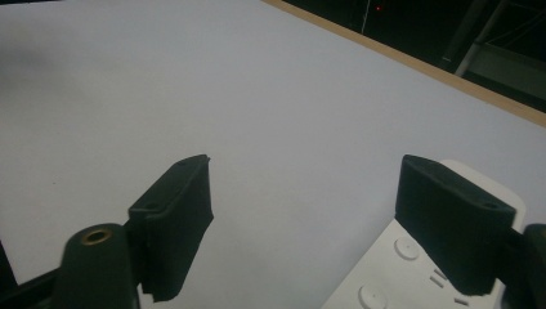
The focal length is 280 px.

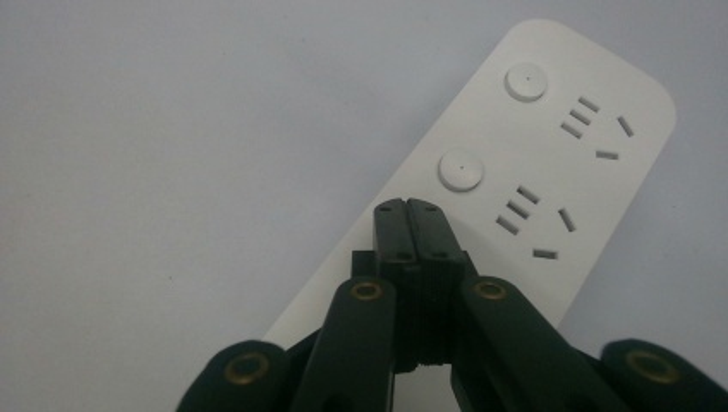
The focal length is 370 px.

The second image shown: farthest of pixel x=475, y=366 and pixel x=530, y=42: Pixel x=530, y=42
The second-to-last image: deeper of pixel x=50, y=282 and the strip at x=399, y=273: The strip at x=399, y=273
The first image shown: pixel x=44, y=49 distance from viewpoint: 35.4 centimetres
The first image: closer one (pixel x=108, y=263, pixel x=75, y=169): Pixel x=108, y=263
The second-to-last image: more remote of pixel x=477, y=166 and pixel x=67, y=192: Pixel x=477, y=166
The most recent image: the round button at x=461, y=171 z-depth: 11.8 centimetres
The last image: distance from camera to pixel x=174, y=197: 14.8 centimetres
